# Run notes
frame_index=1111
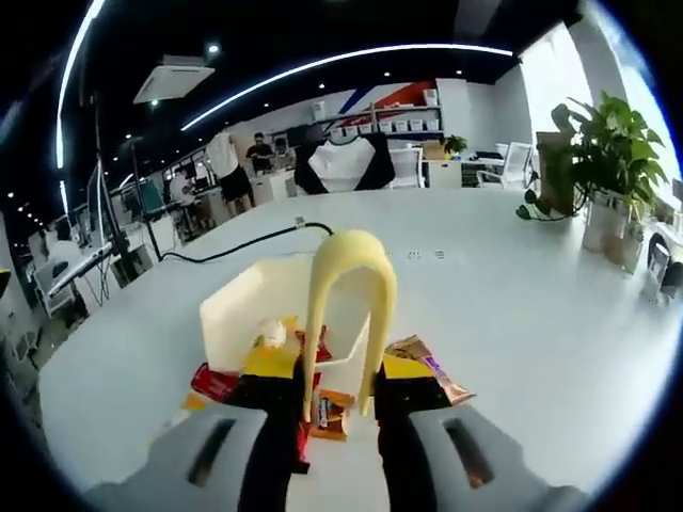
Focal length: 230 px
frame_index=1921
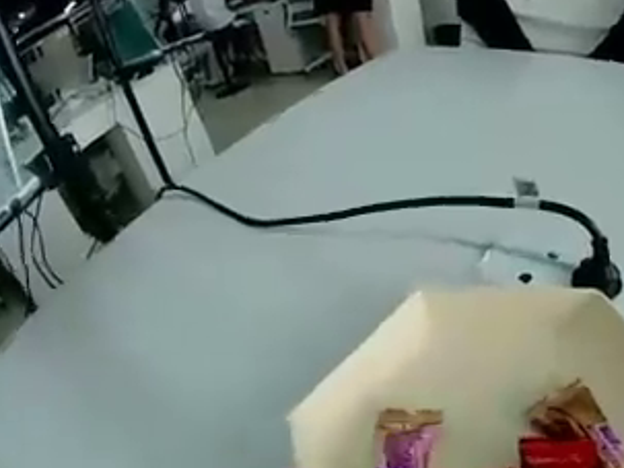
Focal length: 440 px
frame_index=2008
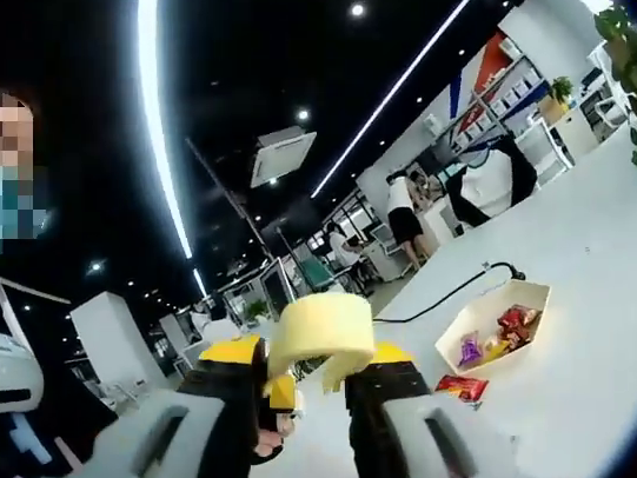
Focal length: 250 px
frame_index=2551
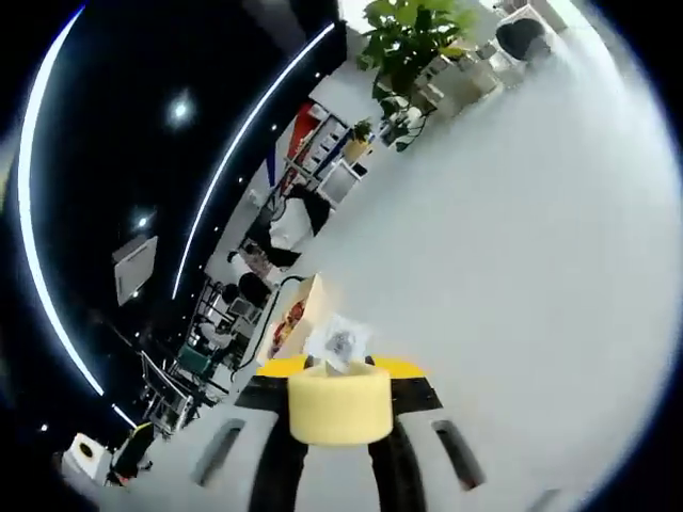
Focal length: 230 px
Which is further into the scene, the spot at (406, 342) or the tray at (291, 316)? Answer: the tray at (291, 316)
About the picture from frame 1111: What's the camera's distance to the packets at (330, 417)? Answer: 12.4 centimetres
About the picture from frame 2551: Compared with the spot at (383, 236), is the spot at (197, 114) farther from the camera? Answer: yes
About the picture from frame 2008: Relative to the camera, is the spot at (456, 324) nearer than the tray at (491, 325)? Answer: no
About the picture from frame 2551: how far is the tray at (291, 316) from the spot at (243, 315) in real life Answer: 391.4 centimetres
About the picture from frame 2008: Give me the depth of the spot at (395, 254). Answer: 401.1 centimetres
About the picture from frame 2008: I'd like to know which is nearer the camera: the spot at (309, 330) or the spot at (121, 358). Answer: the spot at (309, 330)
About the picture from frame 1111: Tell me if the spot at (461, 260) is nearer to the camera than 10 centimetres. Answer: no
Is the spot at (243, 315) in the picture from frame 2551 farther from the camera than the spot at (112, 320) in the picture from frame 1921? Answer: yes
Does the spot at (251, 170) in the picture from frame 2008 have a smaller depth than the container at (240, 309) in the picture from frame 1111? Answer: no
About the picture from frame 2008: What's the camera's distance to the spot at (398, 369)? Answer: 7.7 centimetres
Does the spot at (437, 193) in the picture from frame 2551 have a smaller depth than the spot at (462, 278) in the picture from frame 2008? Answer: yes
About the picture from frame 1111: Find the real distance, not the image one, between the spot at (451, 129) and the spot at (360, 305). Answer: 470.7 centimetres
